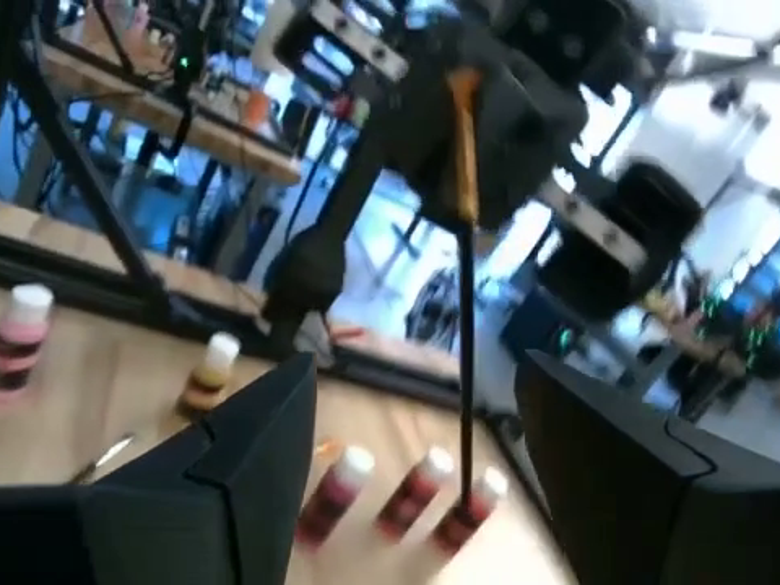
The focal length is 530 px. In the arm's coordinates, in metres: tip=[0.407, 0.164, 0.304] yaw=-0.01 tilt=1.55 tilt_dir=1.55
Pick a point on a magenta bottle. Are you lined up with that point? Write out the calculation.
Magenta bottle: at (21, 327)
Going straight down, the gripper lands: below the picture
Error right in the picture ≈ -0.203 m
Error up in the picture ≈ 0.263 m
Picture right, in the arm's axes = (cos(yaw), sin(yaw)) = (cos(-0.01), sin(-0.01)) = (1.000, -0.010)
Picture up, in the arm's axes = (-sin(yaw), cos(yaw)) = (0.010, 1.000)
Move = error right × picture right + error up × picture up = -0.203 × (1.000, -0.010) + 0.263 × (0.010, 1.000) = (-0.200, 0.265) m
Goal = tip + move = (0.407, 0.164) + (-0.200, 0.265) = (0.207, 0.429) m
Distance to move = √((-0.200)² + 0.265²) = 0.332 m
Lined up (within 0.02 m)? 0.332 ≥ 0.02, so no
